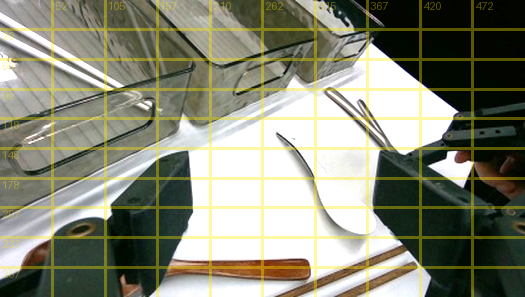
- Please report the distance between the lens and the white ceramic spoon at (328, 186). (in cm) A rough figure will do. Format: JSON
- {"answer_cm": 26}
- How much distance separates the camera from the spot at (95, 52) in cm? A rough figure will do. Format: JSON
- {"answer_cm": 26}
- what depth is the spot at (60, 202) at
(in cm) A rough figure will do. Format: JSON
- {"answer_cm": 18}
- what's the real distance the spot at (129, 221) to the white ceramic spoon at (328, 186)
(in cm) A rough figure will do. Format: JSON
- {"answer_cm": 22}
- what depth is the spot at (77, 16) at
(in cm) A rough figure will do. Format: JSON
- {"answer_cm": 28}
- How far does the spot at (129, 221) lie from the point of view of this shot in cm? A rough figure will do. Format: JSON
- {"answer_cm": 6}
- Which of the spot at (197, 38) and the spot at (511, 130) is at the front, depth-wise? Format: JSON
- {"answer": "spot at (511, 130)"}
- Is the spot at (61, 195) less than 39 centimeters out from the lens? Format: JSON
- {"answer": true}
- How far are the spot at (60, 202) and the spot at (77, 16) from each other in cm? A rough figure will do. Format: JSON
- {"answer_cm": 21}
